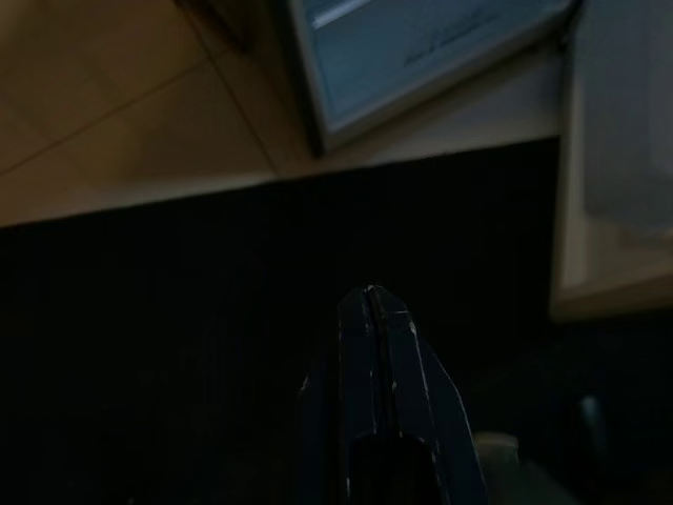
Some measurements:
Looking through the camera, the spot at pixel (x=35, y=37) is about 85.8 centimetres away.
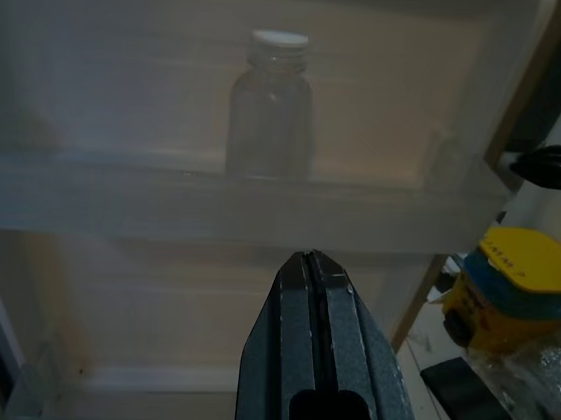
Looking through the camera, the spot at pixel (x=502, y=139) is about 35.3 centimetres away.
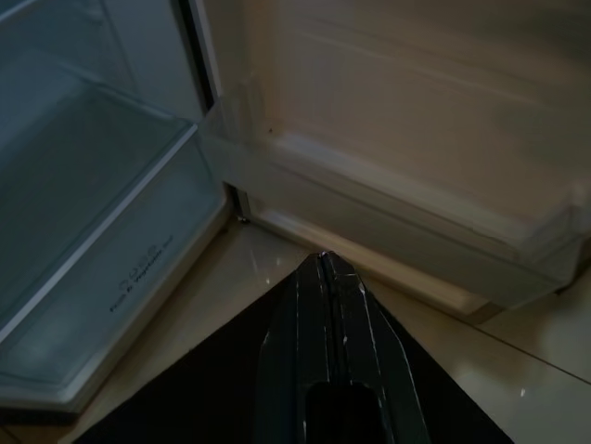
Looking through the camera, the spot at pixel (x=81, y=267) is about 48.0 centimetres away.
